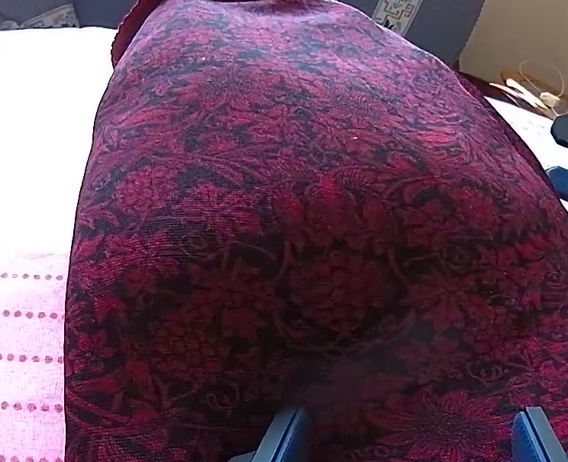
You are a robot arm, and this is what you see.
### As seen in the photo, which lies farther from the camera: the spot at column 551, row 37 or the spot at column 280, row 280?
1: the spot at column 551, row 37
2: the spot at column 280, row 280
1

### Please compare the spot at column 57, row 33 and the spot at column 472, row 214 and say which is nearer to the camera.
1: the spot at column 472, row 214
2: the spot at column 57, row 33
1

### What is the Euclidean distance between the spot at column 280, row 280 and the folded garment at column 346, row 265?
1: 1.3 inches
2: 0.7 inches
2

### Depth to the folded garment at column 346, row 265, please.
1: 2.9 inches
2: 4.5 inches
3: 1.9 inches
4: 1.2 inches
2

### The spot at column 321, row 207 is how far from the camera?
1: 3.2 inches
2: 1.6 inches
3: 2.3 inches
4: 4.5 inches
4

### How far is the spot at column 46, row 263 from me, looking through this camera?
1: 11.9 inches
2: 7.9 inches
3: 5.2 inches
2

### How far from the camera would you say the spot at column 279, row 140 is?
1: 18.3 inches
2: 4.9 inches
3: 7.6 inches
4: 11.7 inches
2

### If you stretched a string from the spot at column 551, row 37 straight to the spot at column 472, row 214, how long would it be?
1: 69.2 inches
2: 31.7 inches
1

